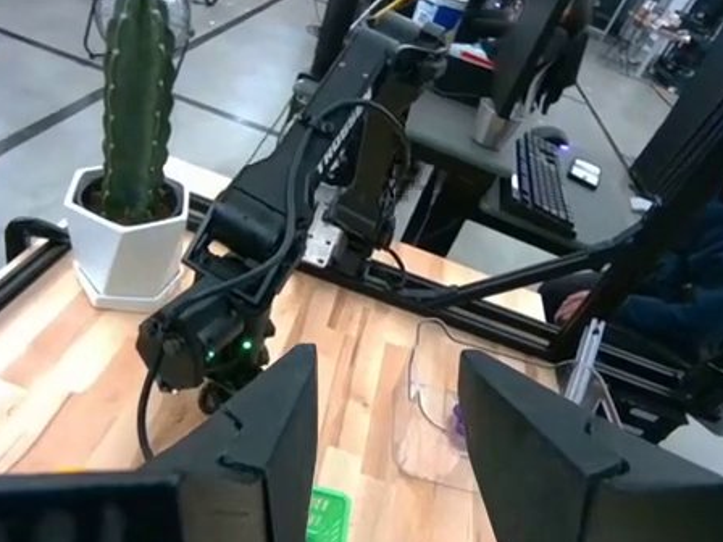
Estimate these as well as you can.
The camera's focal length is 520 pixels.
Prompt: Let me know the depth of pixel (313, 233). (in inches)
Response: Pixel (313, 233) sits about 31.8 in away.

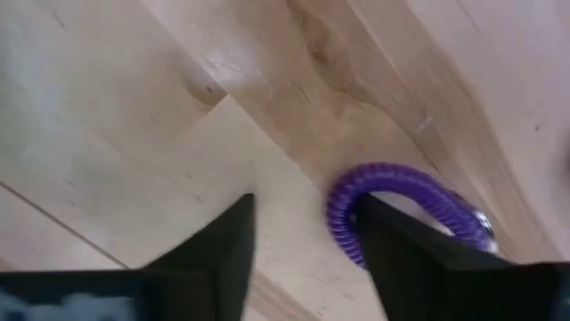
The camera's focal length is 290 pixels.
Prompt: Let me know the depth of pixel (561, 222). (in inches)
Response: Pixel (561, 222) sits about 4.0 in away.

